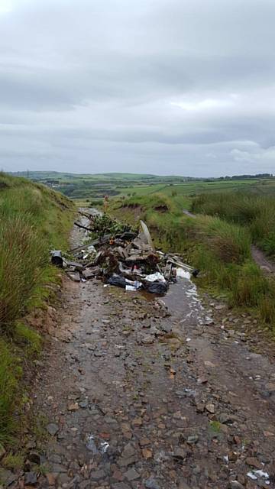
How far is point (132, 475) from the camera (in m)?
3.373
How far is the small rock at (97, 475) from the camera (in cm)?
335.6
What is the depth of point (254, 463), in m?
3.599
